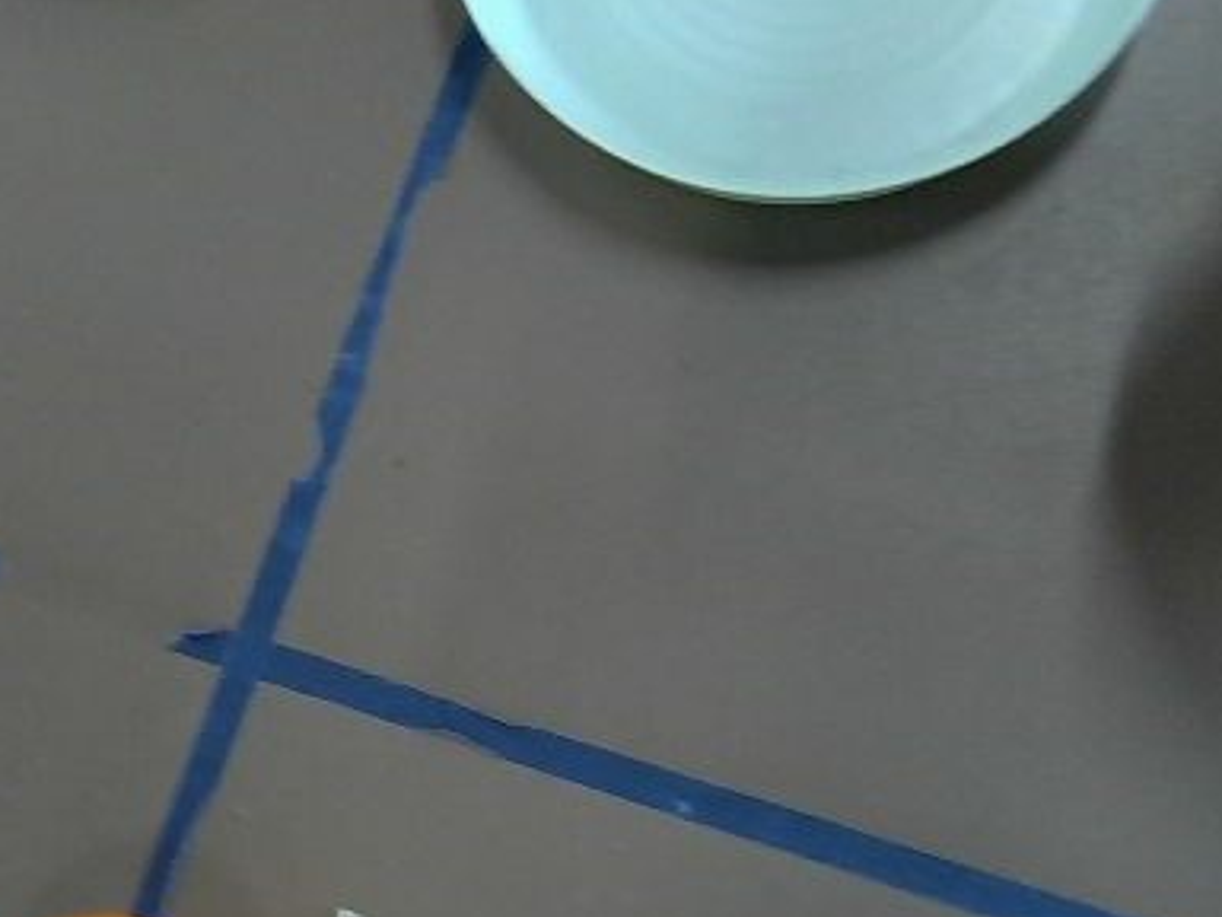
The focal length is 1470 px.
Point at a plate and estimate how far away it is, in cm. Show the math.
Pixel: (762, 33)
Opposite edges: (485, 33), (1131, 33)
Size in pixels = 1131 - 485 = 646 px
Physical size ≈ 15.9 cm
Distance = focal length · physical size / size in pixels = 1470 · 15.9 / 646 = 36.2 cm
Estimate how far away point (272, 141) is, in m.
0.39
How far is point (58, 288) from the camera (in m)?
0.39
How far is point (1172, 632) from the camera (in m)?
0.34
